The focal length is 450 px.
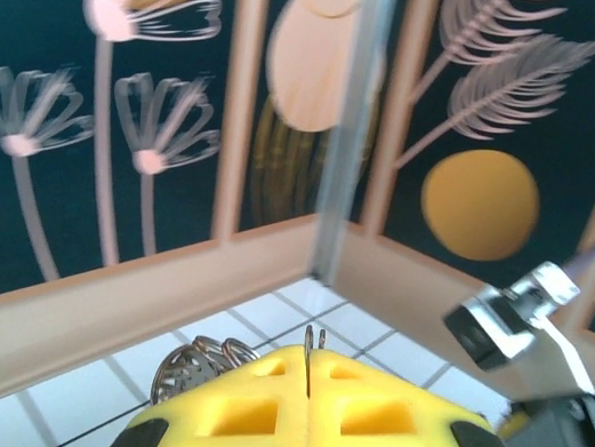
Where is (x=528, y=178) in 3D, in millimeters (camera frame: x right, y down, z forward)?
(337, -65, 652)

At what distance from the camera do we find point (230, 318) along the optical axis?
71.0cm

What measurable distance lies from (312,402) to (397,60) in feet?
2.505

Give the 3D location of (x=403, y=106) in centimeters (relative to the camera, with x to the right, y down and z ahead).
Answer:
(18.1, -19.9, 76.2)

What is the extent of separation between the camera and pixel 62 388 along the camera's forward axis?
53.1cm

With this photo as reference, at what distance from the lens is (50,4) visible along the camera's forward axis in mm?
419

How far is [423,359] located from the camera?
2.274ft

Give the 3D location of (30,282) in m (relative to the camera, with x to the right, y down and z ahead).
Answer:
(-0.301, 0.067, 0.509)

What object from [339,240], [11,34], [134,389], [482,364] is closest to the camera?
[482,364]

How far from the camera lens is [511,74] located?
0.639m

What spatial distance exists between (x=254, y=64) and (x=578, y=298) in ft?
1.854

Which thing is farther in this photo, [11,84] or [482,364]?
[11,84]

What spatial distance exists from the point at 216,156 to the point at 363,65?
319mm

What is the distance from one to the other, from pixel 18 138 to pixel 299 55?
0.408 meters

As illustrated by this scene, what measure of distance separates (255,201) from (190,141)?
173mm

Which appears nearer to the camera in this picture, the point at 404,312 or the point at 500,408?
the point at 500,408

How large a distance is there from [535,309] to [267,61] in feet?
1.692

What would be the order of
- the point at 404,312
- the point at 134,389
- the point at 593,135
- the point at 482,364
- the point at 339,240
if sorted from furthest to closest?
the point at 339,240
the point at 404,312
the point at 593,135
the point at 134,389
the point at 482,364

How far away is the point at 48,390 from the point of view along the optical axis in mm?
524

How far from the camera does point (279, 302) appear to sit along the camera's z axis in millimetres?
774

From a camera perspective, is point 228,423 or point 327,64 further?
point 327,64

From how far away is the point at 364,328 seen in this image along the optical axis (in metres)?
0.745

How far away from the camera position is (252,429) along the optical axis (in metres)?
0.075
